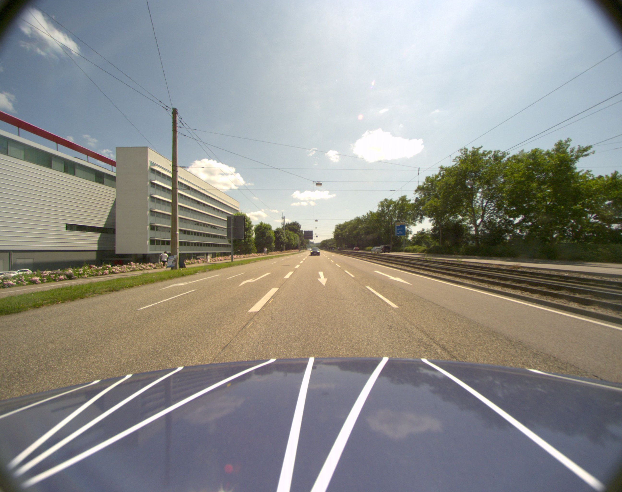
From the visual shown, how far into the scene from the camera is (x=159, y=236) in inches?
2125

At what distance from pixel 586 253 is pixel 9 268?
3260 inches

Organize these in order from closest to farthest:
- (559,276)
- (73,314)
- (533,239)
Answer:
(73,314) < (559,276) < (533,239)

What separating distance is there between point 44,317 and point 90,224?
222 feet

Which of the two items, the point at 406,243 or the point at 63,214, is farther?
the point at 406,243

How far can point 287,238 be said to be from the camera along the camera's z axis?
6407 cm

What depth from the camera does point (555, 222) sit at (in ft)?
75.1

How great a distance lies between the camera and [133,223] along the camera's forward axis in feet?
166

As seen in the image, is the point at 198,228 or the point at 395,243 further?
the point at 395,243

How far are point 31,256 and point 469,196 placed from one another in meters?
79.3

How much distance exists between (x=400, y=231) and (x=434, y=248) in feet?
47.8

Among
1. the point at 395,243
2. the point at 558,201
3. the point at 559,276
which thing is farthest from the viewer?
the point at 395,243

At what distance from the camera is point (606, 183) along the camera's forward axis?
67.4ft

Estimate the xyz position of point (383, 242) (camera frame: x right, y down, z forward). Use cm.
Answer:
(2521, -189, 7719)

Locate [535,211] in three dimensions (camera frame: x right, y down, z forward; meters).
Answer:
(24.50, -4.03, 24.03)

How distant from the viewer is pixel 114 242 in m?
60.0

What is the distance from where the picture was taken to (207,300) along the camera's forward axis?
737 cm

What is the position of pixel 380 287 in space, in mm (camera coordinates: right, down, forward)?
(2709, 1565, 8687)

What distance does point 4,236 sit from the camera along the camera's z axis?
3903 centimetres

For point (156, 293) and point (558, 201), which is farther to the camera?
point (558, 201)

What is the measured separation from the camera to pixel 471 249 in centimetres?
3399

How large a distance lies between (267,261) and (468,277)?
73.8ft

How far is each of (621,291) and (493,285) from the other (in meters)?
4.23
